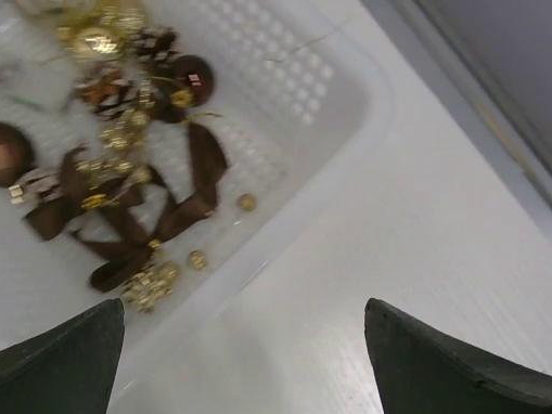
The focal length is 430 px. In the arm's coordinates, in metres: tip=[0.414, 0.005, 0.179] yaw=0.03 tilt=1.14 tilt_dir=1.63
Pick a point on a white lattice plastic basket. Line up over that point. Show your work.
White lattice plastic basket: pixel (302, 111)
Spot straight below the gripper: (262, 341)
Error right in the image ≈ 0.033 m
Error up in the image ≈ 0.165 m
Image right, in the arm's axes = (cos(yaw), sin(yaw)) = (cos(0.03), sin(0.03)) = (1.000, 0.030)
Image up, in the arm's axes = (-sin(yaw), cos(yaw)) = (-0.030, 1.000)
Move = error right × image right + error up × image up = 0.033 × (1.000, 0.030) + 0.165 × (-0.030, 1.000) = (0.028, 0.166) m
Target = tip + move = (0.414, 0.005) + (0.028, 0.166) = (0.442, 0.171) m
Length of the move = √(0.028² + 0.166²) = 0.168 m
Lined up to begin with (within 0.02 m)? 0.168 ≥ 0.02, so no
